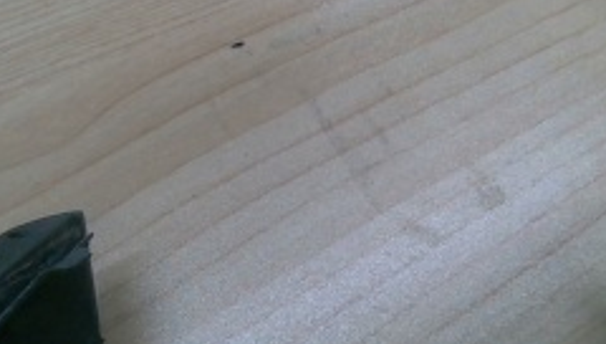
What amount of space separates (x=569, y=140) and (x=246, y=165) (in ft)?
0.222

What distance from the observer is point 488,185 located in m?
0.110

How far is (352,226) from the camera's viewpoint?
0.348 ft

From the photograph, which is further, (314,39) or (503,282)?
(314,39)

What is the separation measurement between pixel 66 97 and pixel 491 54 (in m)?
0.095

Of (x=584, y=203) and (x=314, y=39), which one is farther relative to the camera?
(x=314, y=39)

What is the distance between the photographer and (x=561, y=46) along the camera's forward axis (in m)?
0.127

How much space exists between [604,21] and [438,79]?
0.045m

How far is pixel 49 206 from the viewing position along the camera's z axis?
0.356 ft

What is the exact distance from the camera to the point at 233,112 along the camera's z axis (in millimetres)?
119

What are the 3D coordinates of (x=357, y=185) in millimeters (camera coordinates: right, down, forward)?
(11, 3, 110)

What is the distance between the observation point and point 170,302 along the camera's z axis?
0.326 feet

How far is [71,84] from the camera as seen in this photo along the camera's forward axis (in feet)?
0.403

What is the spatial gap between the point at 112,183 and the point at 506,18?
9.7 cm

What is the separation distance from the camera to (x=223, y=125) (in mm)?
117

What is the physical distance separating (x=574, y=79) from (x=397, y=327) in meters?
0.070

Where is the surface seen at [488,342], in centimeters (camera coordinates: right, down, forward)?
(3.3, 3.0, 9.5)

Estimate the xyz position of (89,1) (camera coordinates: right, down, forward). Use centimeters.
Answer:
(-5.2, -4.1, 13.4)

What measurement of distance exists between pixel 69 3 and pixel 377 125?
8.0 cm

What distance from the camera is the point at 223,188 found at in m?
0.110

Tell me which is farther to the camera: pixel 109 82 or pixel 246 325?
pixel 109 82
